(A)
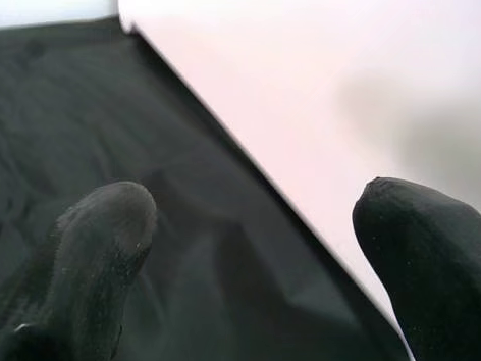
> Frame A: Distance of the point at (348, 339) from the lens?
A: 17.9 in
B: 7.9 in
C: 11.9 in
B
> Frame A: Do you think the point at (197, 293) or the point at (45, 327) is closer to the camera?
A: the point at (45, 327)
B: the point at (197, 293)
A
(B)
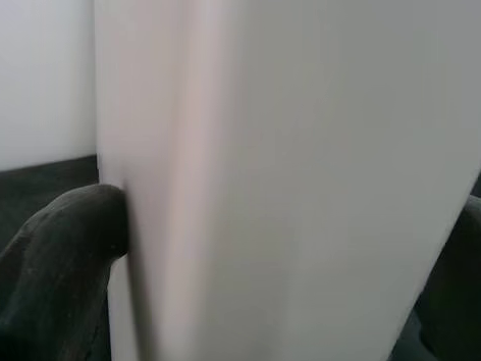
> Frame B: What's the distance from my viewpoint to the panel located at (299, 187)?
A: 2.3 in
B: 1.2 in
A
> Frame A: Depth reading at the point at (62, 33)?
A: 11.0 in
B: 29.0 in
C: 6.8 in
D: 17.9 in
D
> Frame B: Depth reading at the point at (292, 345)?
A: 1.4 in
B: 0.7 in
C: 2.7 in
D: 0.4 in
C
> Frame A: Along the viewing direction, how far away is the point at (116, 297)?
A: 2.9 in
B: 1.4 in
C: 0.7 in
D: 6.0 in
A
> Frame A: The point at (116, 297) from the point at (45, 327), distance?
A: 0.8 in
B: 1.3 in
A
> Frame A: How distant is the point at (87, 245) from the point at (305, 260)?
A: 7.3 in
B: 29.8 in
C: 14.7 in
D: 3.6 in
A
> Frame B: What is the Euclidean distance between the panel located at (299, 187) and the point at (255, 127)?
0.4 in
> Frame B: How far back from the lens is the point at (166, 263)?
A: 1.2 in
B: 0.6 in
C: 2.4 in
C
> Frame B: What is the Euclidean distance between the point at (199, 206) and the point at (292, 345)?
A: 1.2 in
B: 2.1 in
A
